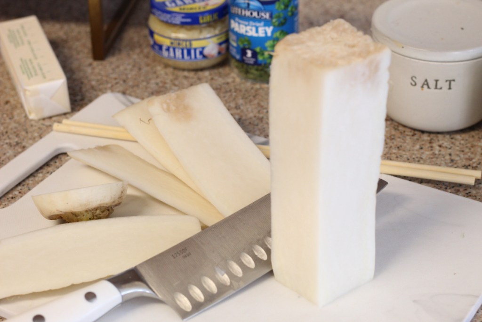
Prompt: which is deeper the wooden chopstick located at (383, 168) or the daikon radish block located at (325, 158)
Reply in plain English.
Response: Of the wooden chopstick located at (383, 168) and the daikon radish block located at (325, 158), the one with the larger depth is the wooden chopstick.

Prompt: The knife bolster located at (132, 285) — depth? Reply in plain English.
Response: The knife bolster located at (132, 285) sits 39.7 cm from the camera.

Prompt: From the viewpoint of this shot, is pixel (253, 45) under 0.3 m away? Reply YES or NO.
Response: NO.

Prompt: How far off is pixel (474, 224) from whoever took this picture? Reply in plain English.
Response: The distance from the camera to pixel (474, 224) is 44.9 cm.

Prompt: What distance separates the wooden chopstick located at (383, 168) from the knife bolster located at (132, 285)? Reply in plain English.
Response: Measured in 3D, the distance from the wooden chopstick located at (383, 168) to the knife bolster located at (132, 285) is 16.4 cm.

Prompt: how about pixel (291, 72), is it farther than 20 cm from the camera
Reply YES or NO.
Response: YES.

